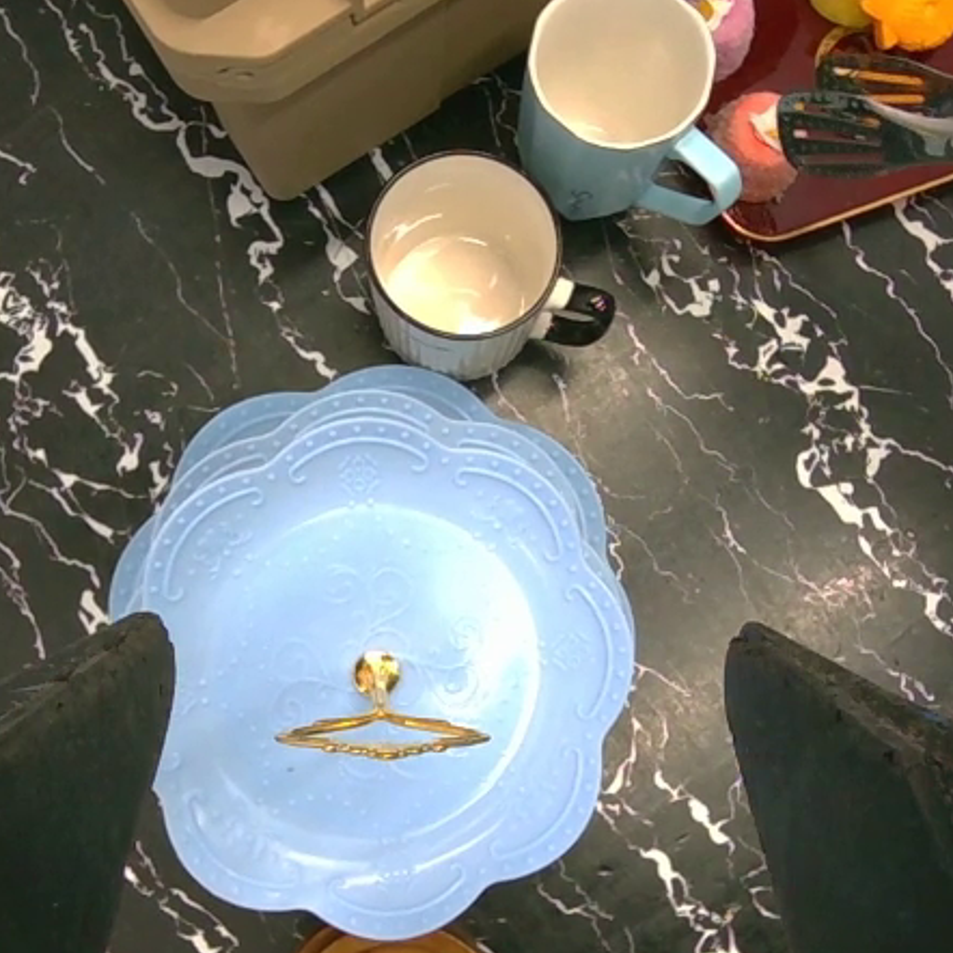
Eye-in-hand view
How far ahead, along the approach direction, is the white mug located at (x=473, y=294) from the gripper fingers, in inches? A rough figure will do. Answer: ~10 in
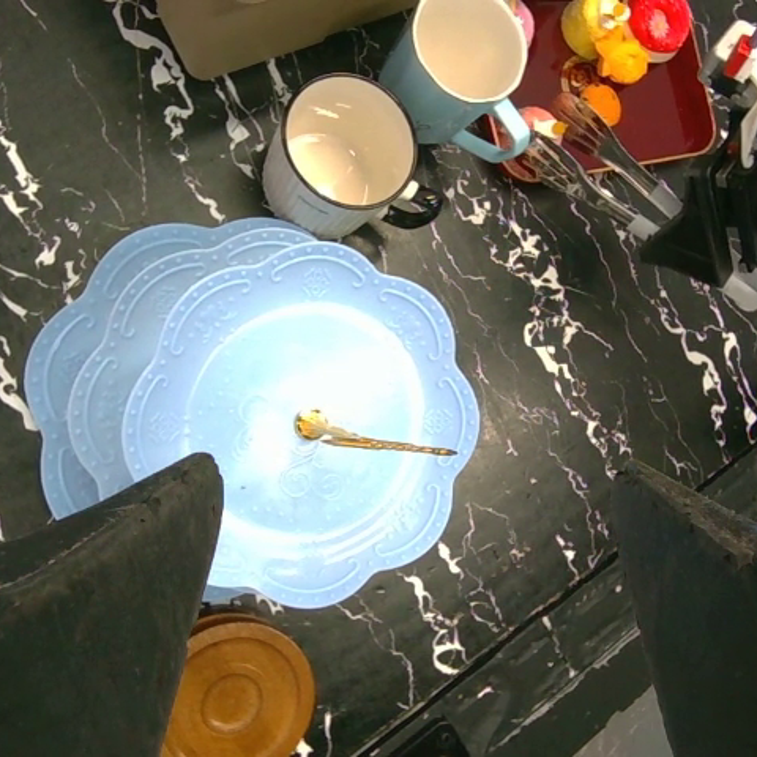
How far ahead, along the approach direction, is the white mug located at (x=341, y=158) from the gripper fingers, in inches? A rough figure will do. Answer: ~12 in
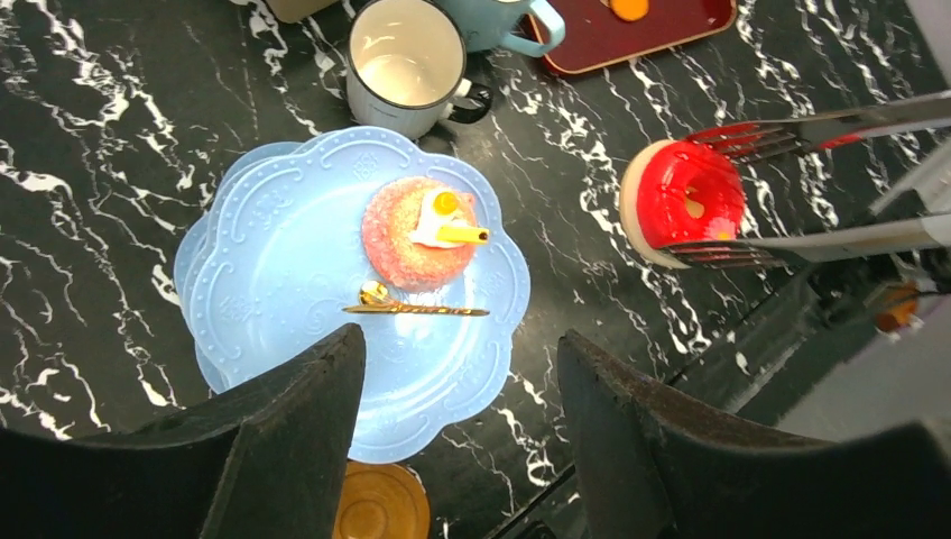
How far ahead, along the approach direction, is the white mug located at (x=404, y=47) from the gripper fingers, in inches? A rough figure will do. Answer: ~11 in
